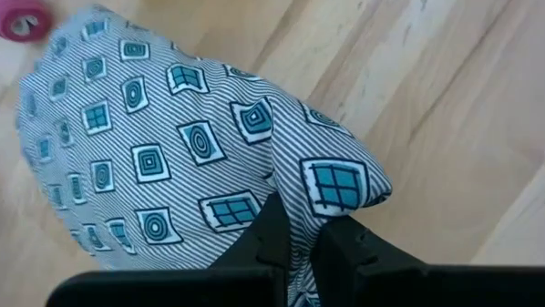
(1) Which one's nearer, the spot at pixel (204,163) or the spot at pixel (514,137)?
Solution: spot at pixel (204,163)
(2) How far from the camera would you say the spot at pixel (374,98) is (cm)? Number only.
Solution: 19.6
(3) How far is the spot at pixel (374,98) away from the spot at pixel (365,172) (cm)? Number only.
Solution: 12.6
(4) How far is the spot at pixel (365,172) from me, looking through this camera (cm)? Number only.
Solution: 8.4
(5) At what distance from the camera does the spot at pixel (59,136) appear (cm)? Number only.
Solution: 14.4
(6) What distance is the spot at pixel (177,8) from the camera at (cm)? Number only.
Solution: 23.0
